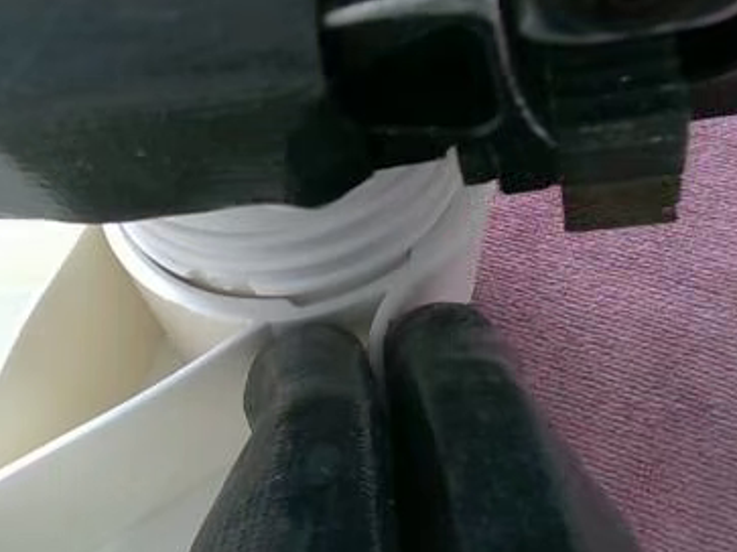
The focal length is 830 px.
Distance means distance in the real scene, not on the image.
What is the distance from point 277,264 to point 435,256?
0.018m

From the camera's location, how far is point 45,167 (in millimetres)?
59

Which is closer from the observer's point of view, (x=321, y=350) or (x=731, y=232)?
(x=321, y=350)

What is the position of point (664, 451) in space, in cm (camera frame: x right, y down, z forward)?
(5.2, 3.1, 14.8)

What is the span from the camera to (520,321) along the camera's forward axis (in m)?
0.161

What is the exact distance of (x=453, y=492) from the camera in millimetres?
61

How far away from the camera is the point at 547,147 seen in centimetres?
6.9

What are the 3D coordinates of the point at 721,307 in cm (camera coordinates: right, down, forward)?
(6.6, 0.6, 16.0)

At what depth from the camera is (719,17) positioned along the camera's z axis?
2.50 inches

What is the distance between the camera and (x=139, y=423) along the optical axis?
104 mm

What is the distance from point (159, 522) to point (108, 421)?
4.1 cm

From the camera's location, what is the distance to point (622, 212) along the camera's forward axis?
7.5 cm

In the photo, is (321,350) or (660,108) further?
(321,350)

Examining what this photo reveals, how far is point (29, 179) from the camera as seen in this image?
60mm

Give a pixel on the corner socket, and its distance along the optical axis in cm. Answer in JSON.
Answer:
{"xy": [187, 309], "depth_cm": 9.8}

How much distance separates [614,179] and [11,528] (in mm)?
97

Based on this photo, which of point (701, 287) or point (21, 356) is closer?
point (21, 356)
